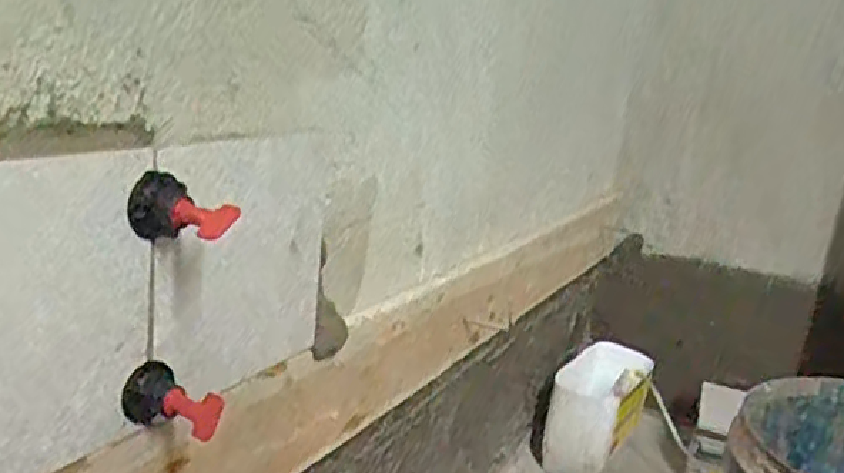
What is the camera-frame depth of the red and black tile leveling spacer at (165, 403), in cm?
40.6
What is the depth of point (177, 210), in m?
0.373
